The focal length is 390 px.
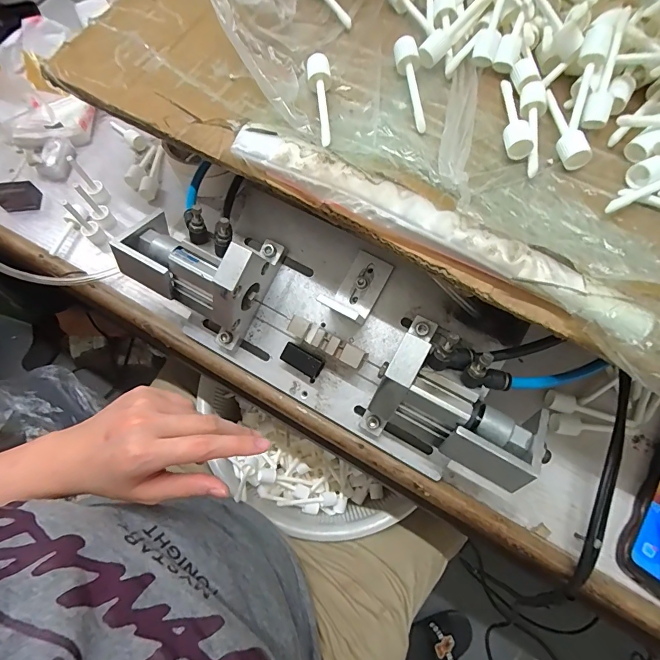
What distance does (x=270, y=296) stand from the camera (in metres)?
0.376

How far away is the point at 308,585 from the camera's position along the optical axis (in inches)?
16.59

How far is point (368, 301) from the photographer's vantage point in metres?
0.354

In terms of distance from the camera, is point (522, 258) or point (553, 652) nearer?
point (522, 258)

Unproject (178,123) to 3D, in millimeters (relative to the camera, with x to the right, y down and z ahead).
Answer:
(-122, -166, 315)

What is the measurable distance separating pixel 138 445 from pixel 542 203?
32.7 centimetres

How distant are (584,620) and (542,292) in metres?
0.902

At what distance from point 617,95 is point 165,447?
418 millimetres

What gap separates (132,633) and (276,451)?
34.7cm

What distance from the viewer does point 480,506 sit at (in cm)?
34.2

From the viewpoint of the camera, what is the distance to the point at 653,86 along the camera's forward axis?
1.018 ft

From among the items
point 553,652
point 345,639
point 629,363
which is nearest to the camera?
point 629,363

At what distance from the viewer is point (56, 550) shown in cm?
21.6

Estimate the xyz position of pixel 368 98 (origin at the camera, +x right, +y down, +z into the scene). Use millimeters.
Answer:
(31, -186, 315)

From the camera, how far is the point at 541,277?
0.242m

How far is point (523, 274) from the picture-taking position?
0.800 feet

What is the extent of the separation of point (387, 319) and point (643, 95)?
27.4cm

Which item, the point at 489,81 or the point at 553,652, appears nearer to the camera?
the point at 489,81

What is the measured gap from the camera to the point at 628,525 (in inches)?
13.39

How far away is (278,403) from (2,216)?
1.309 ft

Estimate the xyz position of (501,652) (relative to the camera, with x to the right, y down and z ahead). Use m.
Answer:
(0.397, 0.746, 0.908)

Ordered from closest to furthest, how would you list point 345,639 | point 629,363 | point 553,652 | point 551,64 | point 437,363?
1. point 629,363
2. point 437,363
3. point 551,64
4. point 345,639
5. point 553,652

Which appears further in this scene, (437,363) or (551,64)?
(551,64)
